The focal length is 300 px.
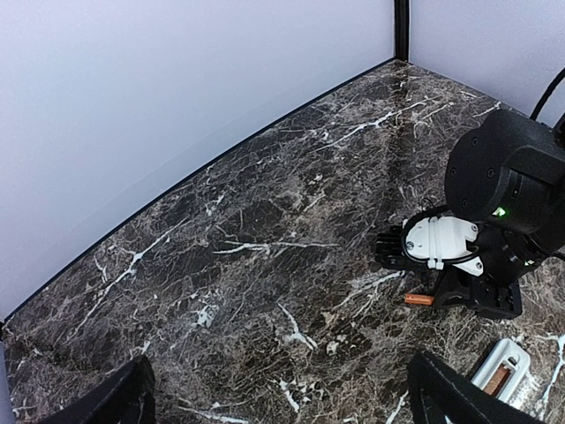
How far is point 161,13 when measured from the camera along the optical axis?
14.43 inches

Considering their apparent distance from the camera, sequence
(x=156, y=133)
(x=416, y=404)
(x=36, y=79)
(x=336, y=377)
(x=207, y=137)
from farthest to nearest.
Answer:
(x=207, y=137) → (x=156, y=133) → (x=36, y=79) → (x=336, y=377) → (x=416, y=404)

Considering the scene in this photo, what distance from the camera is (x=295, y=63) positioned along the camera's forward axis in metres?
0.564

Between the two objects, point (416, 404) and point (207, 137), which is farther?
point (207, 137)

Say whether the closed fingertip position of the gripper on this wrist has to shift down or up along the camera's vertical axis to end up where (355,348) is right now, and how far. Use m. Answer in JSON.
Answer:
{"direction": "down", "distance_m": 0.091}

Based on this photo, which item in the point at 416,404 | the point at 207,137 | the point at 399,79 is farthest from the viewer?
the point at 399,79

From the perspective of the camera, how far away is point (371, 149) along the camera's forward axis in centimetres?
48.1

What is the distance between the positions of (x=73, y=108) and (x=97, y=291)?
286 millimetres

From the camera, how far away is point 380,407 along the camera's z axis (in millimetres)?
250

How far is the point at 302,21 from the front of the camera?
515 millimetres

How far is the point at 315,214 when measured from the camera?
1.383 feet

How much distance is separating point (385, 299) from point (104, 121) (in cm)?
47.0

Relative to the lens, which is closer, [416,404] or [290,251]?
[416,404]

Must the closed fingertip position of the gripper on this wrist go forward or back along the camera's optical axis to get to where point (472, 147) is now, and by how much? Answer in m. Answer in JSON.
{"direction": "forward", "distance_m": 0.066}

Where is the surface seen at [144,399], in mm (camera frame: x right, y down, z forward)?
(-44, 62, 82)

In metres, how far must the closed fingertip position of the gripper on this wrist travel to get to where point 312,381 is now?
0.230

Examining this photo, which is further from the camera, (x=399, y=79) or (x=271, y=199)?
(x=399, y=79)

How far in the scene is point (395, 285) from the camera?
331mm

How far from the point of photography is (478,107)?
0.503m

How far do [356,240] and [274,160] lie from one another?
0.684 ft

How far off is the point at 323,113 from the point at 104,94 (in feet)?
1.312

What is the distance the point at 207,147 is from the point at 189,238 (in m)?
0.200

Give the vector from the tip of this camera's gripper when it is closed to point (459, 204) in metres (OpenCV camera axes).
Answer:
(0.113, -0.059, 0.073)

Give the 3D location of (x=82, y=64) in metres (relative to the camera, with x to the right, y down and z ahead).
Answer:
(-0.278, -0.214, 0.340)

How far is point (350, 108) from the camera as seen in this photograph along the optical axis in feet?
1.864

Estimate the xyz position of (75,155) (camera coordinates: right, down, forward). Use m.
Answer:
(-0.319, -0.091, 0.405)

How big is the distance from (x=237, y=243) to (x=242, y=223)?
0.035 meters
